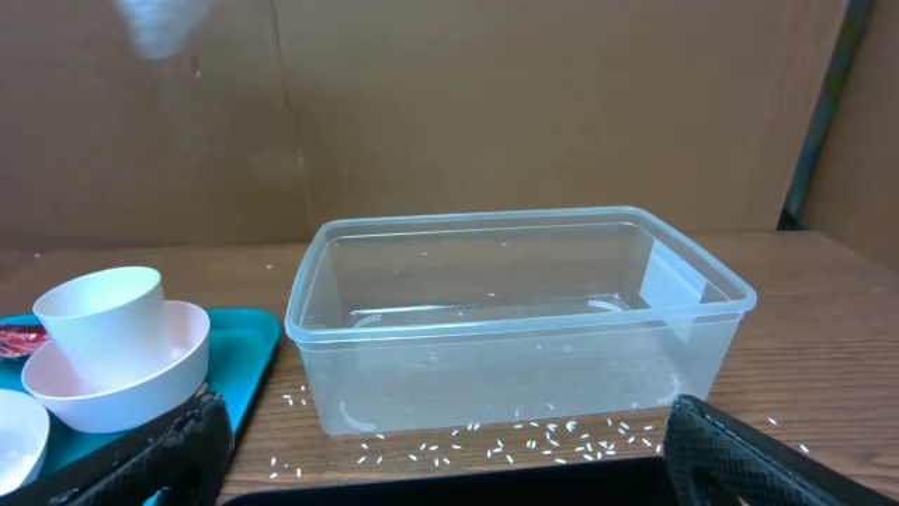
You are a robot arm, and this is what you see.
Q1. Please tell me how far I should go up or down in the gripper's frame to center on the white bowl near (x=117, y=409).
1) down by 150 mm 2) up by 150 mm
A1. 1

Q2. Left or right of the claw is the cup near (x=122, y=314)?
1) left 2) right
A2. 1

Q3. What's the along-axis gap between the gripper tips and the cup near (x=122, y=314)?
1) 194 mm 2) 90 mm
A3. 1

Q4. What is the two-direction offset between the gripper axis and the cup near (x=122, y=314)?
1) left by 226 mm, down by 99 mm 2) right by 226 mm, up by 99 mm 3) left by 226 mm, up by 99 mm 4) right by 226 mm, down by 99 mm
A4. 1

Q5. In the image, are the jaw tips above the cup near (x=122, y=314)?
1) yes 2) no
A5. 2

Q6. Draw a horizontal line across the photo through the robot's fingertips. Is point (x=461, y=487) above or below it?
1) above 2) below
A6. 2

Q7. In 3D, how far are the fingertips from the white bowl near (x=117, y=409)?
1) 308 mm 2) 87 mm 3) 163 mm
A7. 1

